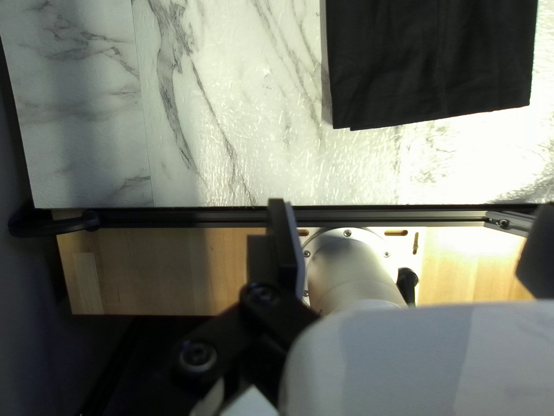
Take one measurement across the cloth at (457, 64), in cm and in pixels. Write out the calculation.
Actual size: about 20.2 cm
Endpoints: (328, 64), (532, 64)
Size in the image = 532 - 328 = 204 px
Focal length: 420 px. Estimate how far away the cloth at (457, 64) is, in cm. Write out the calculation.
Distance = focal length * actual size / size in the image = 420 * 20.2 / 204 = 41.6 cm
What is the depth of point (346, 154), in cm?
47.9
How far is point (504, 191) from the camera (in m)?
0.47
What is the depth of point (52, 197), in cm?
53.3
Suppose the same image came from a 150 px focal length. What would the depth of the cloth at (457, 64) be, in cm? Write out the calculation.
Distance = focal length * actual size / size in the image = 150 * 20.2 / 204 = 14.9 cm
